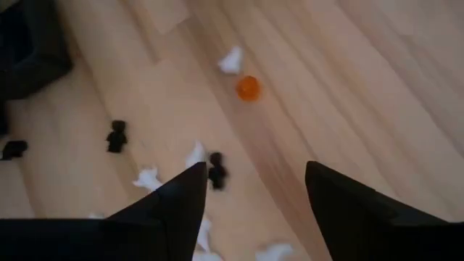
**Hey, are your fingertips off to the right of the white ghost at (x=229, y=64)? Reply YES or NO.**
YES

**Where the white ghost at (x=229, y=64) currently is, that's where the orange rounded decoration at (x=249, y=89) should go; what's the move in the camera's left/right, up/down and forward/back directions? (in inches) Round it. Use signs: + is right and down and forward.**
[-1, -1, 0]

